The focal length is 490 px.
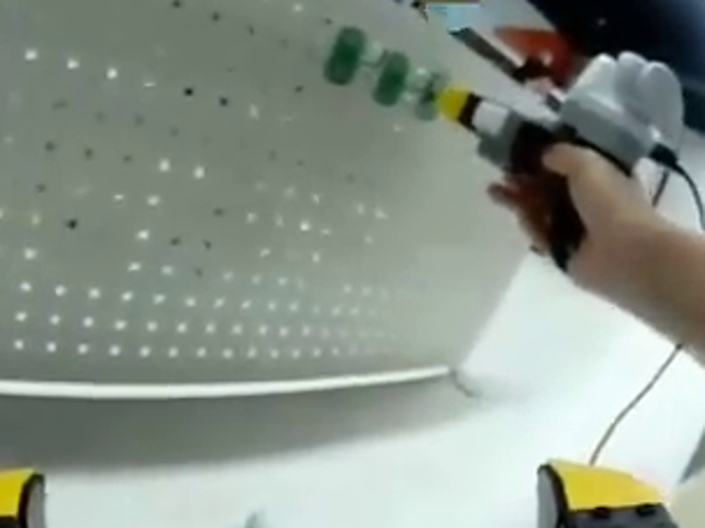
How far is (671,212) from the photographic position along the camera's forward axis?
4.499 metres

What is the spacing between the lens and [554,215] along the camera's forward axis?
0.330 metres

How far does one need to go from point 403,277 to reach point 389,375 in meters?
0.150

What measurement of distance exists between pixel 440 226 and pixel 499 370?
0.369m

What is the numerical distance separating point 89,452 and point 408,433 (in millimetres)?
327

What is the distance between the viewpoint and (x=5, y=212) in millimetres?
252

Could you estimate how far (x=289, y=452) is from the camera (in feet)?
1.357

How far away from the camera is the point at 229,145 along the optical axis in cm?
32.3

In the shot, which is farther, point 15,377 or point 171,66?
point 15,377

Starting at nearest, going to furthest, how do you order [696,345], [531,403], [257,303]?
1. [696,345]
2. [257,303]
3. [531,403]

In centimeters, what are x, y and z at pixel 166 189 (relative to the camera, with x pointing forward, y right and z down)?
(31.2, -12.4, -5.0)

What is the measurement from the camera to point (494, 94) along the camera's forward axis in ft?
1.487

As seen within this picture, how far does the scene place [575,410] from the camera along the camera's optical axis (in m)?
0.739

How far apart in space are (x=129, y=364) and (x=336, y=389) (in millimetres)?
243

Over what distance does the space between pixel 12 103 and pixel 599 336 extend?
1.385 m

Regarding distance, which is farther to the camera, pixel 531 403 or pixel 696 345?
pixel 531 403

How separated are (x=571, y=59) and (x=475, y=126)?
4.759m

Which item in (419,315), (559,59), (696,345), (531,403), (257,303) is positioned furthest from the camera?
(559,59)

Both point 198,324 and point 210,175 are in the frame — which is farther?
point 198,324

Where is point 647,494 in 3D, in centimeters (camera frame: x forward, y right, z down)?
(8.9, 6.9, 5.2)

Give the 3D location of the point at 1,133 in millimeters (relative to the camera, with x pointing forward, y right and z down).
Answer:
(227, -202, -75)

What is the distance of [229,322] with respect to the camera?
40.5 cm

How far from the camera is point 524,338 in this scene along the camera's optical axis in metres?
0.972
